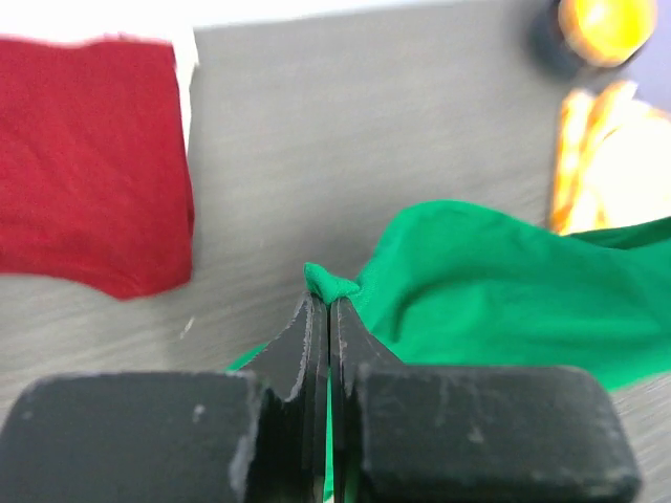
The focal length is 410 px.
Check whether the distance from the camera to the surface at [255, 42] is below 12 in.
no

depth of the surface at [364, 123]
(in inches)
19.4

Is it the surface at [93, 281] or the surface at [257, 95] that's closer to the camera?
surface at [93, 281]

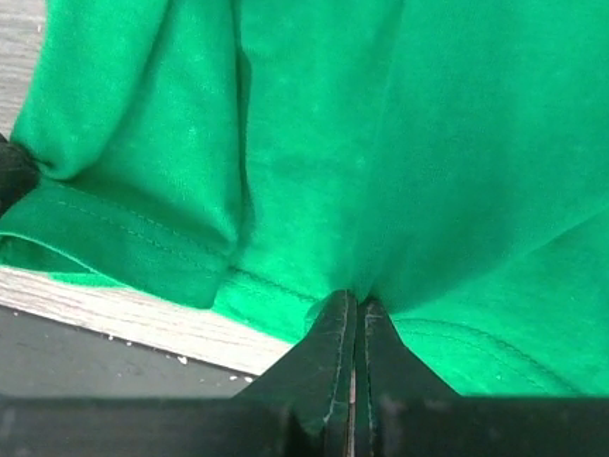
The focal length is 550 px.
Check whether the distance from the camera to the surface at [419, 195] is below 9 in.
yes

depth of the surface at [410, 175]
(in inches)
6.1

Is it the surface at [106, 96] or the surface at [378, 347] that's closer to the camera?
surface at [378, 347]

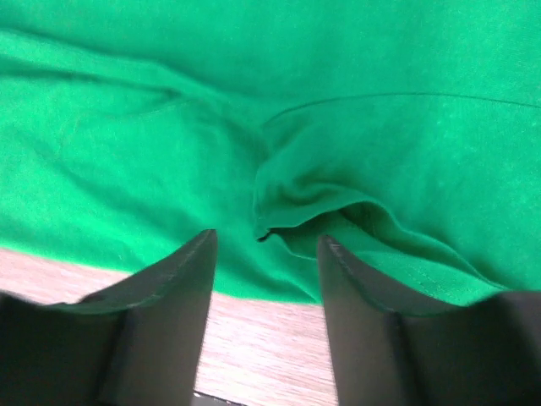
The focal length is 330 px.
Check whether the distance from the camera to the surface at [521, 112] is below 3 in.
no

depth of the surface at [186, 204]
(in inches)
7.7

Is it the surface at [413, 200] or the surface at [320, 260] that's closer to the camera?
surface at [320, 260]

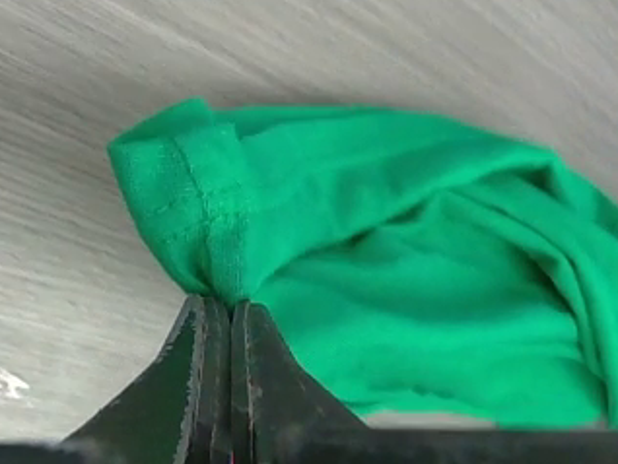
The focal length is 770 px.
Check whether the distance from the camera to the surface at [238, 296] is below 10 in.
yes

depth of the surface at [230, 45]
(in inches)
11.7

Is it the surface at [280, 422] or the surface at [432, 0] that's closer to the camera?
surface at [280, 422]

